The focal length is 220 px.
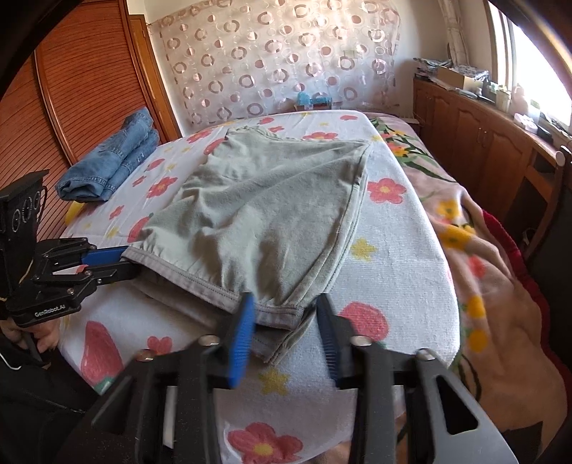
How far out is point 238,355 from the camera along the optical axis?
3.05 inches

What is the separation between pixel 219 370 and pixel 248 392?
7.9 cm

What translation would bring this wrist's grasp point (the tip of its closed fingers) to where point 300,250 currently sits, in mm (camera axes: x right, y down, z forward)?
(10, -39, 35)

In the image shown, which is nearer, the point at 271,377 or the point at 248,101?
the point at 271,377

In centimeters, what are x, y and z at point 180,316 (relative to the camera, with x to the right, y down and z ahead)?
(-8.0, 4.9, 16.7)

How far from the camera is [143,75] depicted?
0.94 metres

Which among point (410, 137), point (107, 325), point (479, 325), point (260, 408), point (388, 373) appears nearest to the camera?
point (388, 373)

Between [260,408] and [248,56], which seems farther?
[248,56]

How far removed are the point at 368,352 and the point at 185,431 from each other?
61 mm

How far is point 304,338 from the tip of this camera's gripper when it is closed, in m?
0.02

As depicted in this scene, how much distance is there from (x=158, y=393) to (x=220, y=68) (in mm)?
2074

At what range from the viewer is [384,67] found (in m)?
1.28

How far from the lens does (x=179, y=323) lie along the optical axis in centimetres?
16.3

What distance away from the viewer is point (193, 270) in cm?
16.6

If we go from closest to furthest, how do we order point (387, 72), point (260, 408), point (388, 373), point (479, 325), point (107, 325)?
point (388, 373) → point (260, 408) → point (107, 325) → point (479, 325) → point (387, 72)

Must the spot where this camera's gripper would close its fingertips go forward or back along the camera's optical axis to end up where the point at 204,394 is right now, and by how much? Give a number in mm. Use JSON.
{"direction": "back", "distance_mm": 75}

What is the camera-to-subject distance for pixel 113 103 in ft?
2.63

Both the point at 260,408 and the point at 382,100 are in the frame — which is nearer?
the point at 260,408

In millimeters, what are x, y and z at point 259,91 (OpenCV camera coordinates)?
(-197, -1302, 1546)

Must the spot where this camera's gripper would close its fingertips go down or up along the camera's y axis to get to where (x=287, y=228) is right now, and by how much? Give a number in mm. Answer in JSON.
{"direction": "up", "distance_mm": 55}

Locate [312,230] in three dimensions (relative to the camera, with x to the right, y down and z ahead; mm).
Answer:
(22, -17, 174)

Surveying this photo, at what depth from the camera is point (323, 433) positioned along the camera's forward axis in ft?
0.35

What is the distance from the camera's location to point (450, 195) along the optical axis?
0.53 meters

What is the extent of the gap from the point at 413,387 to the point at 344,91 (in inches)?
78.77

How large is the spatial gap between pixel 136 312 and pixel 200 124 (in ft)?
6.66

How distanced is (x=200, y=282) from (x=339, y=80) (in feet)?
6.36

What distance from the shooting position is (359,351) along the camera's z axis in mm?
73
